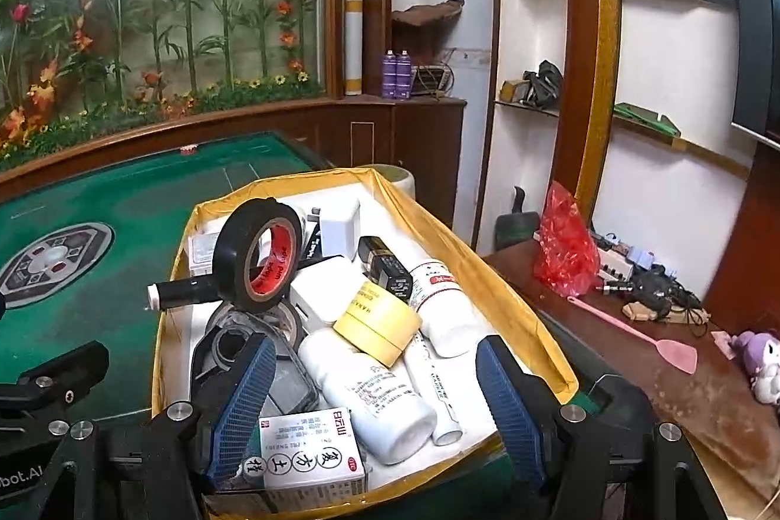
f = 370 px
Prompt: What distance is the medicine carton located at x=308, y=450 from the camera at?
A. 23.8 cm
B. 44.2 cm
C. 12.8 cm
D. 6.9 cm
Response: C.

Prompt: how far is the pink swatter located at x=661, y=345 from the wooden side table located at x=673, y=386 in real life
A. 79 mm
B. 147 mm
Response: B.

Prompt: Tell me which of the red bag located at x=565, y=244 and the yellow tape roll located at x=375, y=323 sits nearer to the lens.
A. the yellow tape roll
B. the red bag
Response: A.

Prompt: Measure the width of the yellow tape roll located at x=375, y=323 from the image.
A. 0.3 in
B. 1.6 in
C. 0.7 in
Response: B.

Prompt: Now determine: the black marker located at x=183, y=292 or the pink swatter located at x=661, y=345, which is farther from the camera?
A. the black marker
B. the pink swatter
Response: B.

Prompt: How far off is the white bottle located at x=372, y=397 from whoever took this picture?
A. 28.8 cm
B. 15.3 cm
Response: B.

